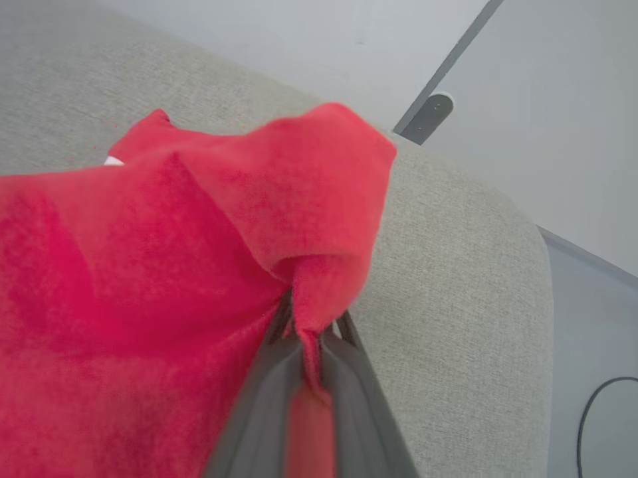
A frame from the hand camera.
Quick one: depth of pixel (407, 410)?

About 9.0 inches

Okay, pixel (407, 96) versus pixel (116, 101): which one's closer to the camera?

Pixel (116, 101)

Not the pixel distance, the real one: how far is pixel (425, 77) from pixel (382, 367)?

About 15.9 inches

